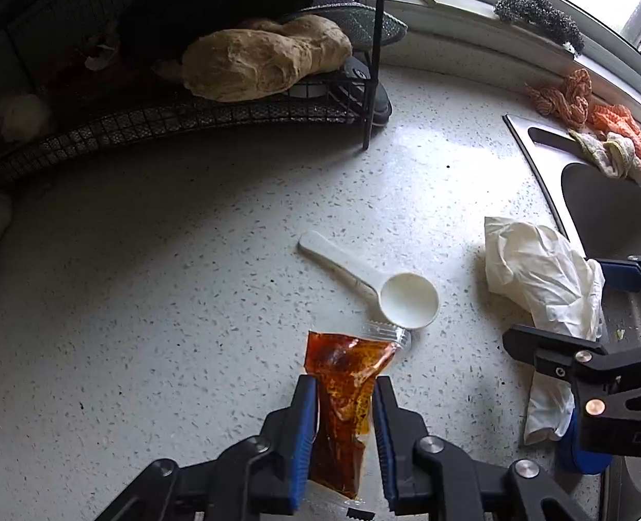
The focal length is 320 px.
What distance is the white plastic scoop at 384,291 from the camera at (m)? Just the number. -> 0.151
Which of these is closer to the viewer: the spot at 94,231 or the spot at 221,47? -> spot at 221,47
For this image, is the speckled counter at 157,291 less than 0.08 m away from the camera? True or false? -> False.
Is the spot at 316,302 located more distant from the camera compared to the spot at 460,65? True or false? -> False.
